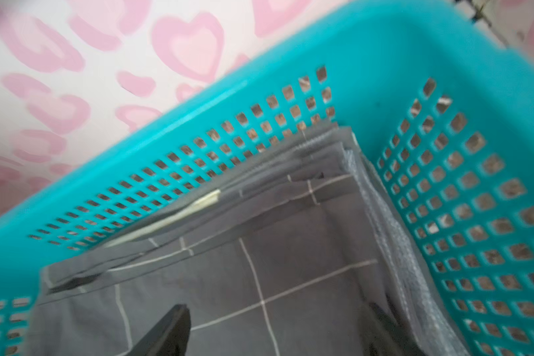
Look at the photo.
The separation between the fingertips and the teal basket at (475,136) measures 4 inches.
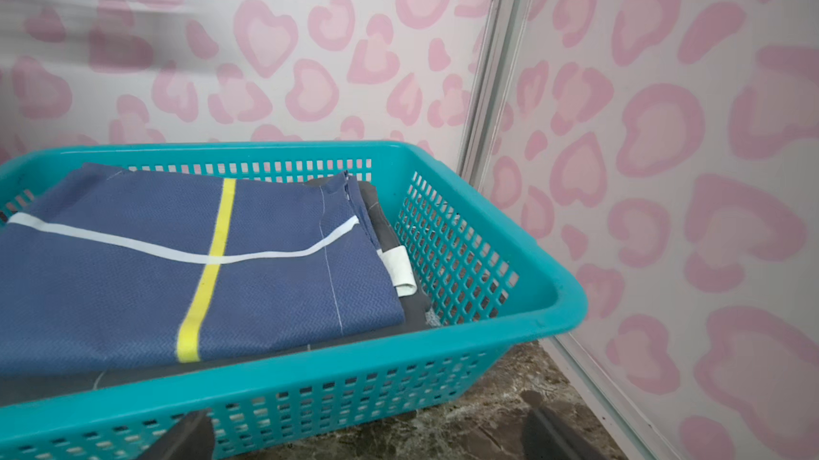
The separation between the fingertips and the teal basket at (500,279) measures 6 inches.
